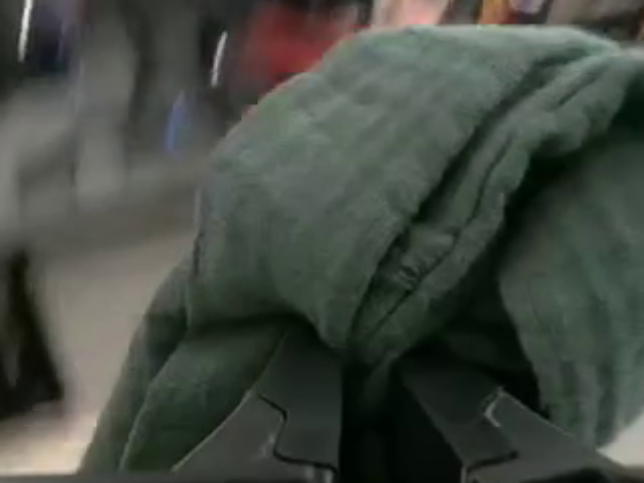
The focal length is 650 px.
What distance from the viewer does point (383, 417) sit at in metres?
0.09

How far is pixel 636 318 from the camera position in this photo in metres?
0.09

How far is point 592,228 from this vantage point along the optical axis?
92mm

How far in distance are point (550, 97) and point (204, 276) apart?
58mm

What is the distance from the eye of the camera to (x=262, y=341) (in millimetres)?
98

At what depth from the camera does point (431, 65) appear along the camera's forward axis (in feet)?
0.32

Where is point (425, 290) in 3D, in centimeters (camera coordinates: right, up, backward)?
(1.3, -0.6, -8.6)

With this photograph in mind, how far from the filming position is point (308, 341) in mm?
90

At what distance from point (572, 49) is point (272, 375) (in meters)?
0.06

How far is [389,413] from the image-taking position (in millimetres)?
85

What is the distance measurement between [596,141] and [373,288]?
3.9cm

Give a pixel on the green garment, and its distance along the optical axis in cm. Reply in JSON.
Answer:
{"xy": [373, 316], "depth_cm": 8.7}

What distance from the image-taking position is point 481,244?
0.09 meters

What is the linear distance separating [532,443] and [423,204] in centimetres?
3.6

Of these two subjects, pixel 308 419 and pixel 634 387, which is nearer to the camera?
pixel 308 419

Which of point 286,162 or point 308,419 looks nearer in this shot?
point 308,419

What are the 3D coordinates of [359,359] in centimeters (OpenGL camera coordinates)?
(0.5, -1.5, -8.7)
